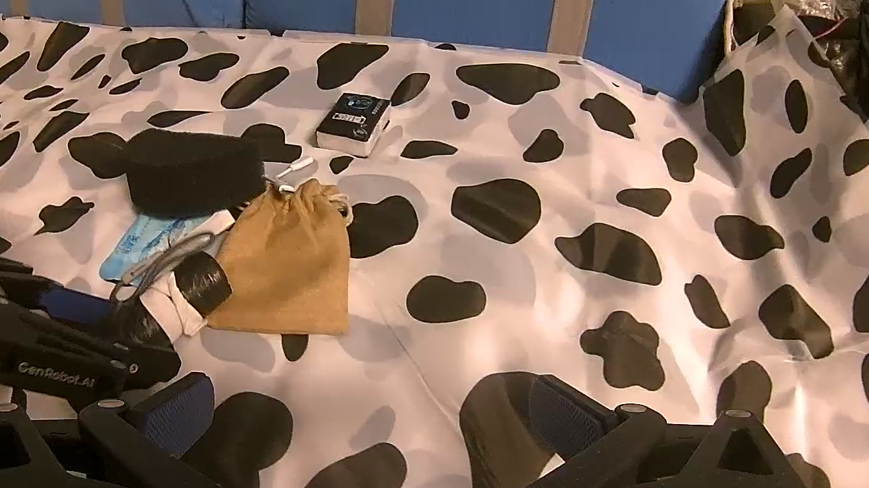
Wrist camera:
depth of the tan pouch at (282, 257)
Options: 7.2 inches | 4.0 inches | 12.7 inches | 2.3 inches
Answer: 12.7 inches
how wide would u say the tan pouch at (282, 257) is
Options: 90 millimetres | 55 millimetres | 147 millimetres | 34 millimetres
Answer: 90 millimetres
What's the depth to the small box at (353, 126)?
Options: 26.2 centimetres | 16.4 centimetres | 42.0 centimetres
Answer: 42.0 centimetres
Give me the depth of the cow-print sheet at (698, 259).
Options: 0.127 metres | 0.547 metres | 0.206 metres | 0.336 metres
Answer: 0.336 metres
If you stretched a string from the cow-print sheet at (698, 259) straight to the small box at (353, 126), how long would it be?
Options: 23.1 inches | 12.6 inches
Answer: 12.6 inches
